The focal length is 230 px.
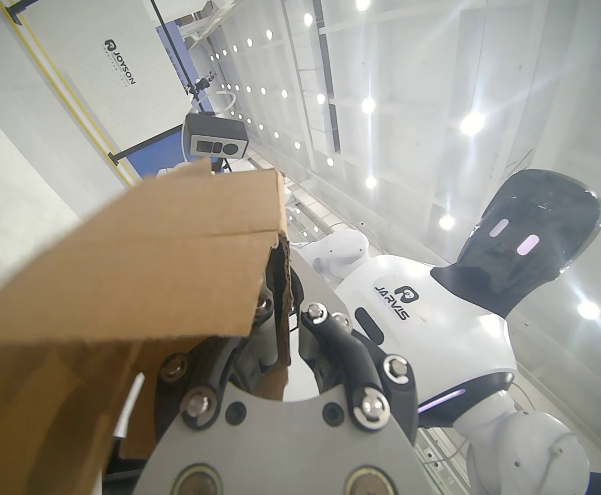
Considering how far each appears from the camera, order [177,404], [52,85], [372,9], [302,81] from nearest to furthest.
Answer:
[177,404]
[52,85]
[372,9]
[302,81]

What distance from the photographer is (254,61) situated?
5.95 metres

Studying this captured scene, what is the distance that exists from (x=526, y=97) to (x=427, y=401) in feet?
13.58

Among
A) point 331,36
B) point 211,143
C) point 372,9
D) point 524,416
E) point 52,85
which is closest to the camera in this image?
point 211,143

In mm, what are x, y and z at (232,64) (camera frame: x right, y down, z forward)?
(-2007, -5490, 6574)

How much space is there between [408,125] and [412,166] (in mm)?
715

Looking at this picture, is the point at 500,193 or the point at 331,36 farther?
the point at 331,36

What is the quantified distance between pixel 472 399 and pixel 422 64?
4470 millimetres

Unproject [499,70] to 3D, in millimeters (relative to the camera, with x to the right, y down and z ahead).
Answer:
(2526, -2250, 2789)

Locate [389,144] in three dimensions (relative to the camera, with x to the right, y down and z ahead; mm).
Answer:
(1695, -1962, 4416)

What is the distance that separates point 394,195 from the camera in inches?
192.82

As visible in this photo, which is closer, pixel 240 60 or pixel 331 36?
pixel 331 36

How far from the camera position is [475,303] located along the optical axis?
0.38 m

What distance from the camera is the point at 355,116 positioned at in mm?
4663

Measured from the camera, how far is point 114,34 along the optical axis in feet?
5.72

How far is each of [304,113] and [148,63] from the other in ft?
14.03

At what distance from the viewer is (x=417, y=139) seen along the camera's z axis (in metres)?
4.00

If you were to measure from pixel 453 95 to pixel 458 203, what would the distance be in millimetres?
1680

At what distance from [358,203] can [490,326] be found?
5.72 m

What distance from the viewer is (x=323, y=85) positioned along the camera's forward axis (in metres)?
4.87

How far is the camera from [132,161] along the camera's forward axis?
2356mm

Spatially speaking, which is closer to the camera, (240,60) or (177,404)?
(177,404)

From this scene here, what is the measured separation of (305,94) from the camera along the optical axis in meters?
5.33
